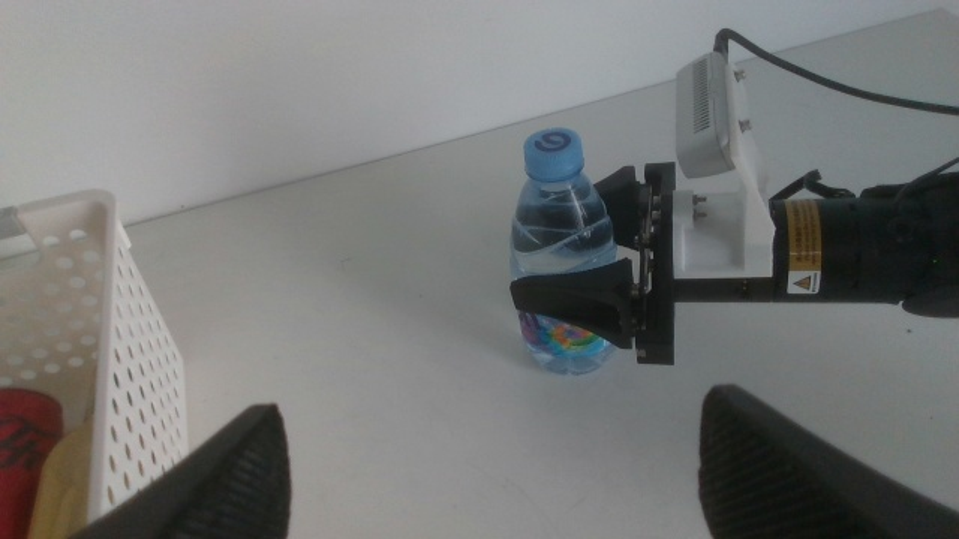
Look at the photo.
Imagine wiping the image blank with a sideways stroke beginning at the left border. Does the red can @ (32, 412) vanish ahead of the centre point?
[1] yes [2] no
[1] yes
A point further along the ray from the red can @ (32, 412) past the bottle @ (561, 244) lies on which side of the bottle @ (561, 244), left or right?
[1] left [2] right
[2] right
